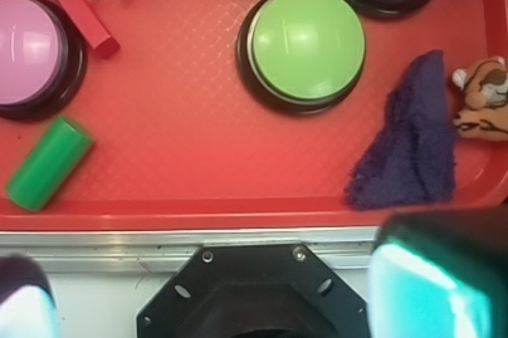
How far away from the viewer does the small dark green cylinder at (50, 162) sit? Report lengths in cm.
The camera is 26.6 centimetres from the small dark green cylinder at (50, 162).
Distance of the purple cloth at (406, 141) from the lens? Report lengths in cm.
It's 28.0 centimetres away.
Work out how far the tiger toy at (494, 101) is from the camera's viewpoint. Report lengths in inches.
11.0 inches.
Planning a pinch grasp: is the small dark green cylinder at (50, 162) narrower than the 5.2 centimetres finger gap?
yes
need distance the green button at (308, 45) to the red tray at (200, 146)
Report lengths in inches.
Best guess: 3.9 inches.
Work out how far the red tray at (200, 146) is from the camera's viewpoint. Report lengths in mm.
Approximately 292 millimetres.
